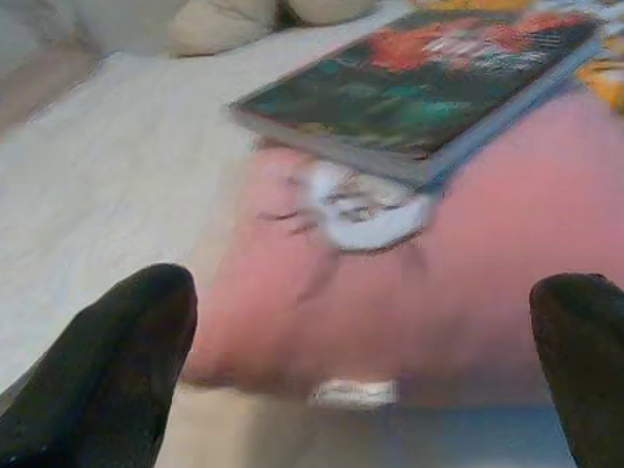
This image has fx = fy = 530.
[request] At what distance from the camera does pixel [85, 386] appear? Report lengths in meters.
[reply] about 0.063 m
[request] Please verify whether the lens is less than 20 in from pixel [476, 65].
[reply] yes
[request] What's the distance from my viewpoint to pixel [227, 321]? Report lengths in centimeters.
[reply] about 23.3 cm
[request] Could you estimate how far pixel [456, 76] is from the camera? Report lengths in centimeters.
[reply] about 30.8 cm
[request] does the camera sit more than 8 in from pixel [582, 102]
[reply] yes
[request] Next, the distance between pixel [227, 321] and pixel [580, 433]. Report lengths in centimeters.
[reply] about 16.9 cm
